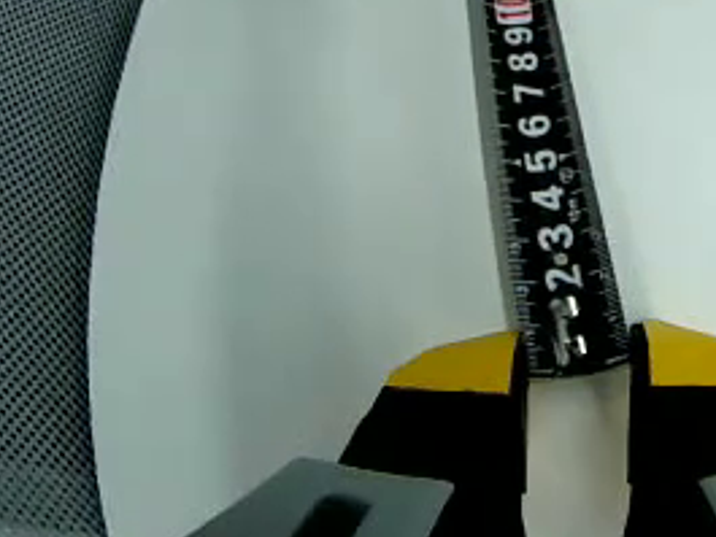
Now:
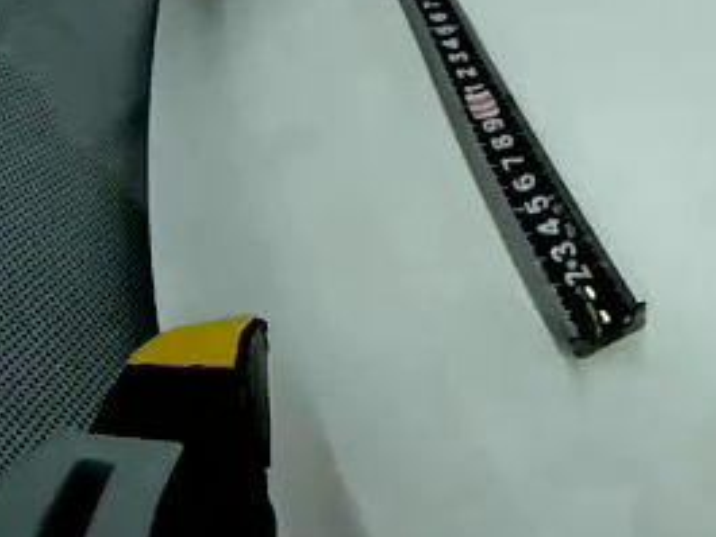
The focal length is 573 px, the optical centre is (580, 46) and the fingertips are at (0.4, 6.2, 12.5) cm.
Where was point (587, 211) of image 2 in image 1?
[603, 183]
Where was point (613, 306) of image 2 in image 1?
[596, 337]
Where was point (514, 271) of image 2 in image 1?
[490, 234]
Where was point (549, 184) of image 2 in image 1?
[566, 138]
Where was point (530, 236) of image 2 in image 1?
[519, 204]
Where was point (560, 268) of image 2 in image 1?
[544, 260]
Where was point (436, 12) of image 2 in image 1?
out of view
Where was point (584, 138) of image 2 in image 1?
[623, 66]
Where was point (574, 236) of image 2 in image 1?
[576, 220]
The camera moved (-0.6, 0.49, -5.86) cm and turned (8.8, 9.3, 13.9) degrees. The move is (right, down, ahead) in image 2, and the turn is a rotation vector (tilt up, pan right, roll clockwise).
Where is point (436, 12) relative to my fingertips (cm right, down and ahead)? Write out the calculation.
Match in image 1: out of view, so can't triangulate
Depth by eye ≈ 26.6 cm
Right of the camera ≈ -6.8 cm
Down from the camera ≈ -1.7 cm
From the fingertips = (right, down, depth) − fingertips = (-6.8, -1.7, 26.6) − (0.4, 6.2, 12.5) = (-7.2, -7.9, 14.1) cm
Between the fingers? no
